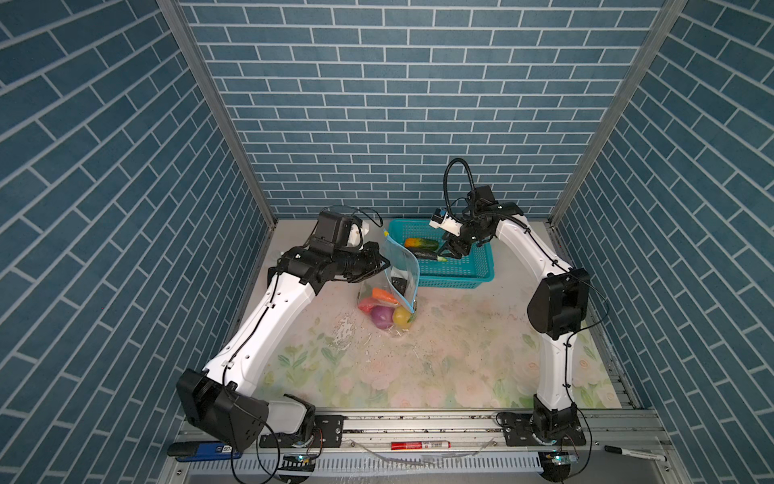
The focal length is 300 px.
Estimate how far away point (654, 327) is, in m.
0.78
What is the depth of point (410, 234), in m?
1.12
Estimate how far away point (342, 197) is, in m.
1.19
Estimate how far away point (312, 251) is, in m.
0.56
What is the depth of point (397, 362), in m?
0.87
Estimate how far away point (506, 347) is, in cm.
90.1
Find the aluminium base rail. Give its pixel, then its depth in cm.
(630, 447), 72.9 cm
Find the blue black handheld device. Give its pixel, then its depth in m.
(182, 451), 0.672 m
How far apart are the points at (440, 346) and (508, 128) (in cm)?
72.7
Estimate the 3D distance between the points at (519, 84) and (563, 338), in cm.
70.5
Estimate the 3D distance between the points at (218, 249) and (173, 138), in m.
0.33
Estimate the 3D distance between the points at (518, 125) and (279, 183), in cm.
87.3
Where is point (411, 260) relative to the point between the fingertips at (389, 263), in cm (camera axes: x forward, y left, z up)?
4.2, -5.5, 0.7
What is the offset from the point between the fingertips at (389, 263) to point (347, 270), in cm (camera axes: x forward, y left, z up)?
-12.4, 8.2, -0.7
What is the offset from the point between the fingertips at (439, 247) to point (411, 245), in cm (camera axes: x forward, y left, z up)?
18.1, 8.0, 0.6
